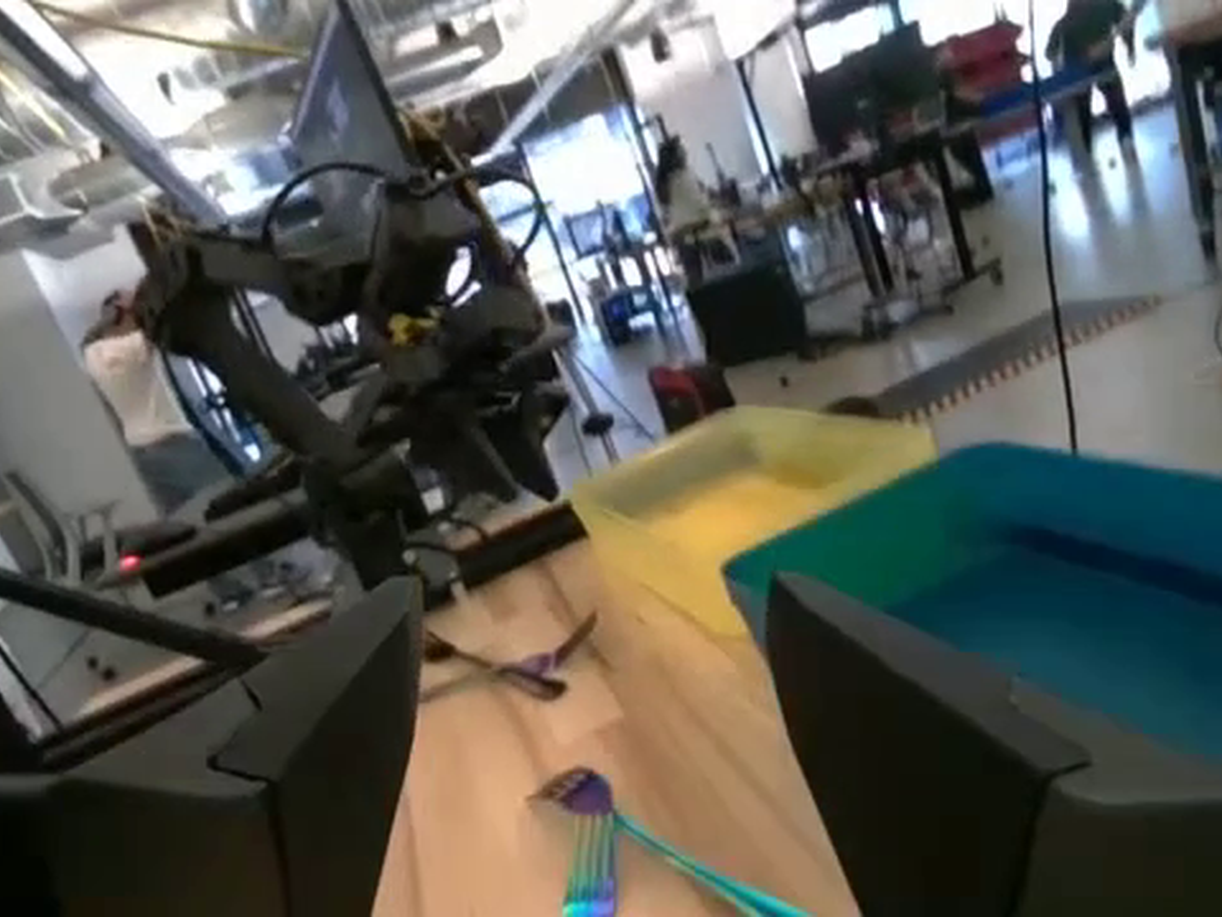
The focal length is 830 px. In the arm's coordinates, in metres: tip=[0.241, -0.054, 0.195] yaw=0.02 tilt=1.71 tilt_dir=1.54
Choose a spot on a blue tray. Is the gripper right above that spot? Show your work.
Blue tray: at (1139, 584)
Going straight down, the gripper lands: below the image
Offset right in the image ≈ 0.237 m
Offset up in the image ≈ 0.281 m
Image right, in the arm's axes = (cos(yaw), sin(yaw)) = (cos(0.02), sin(0.02)) = (1.000, 0.020)
Image up, in the arm's axes = (-sin(yaw), cos(yaw)) = (-0.020, 1.000)
Move = offset right × image right + offset up × image up = 0.237 × (1.000, 0.020) + 0.281 × (-0.020, 1.000) = (0.231, 0.286) m
Target = tip + move = (0.241, -0.054) + (0.231, 0.286) = (0.472, 0.232) m
Distance to move = √(0.231² + 0.286²) = 0.368 m
Lined up (within 0.02 m)? 0.368 ≥ 0.02, so no
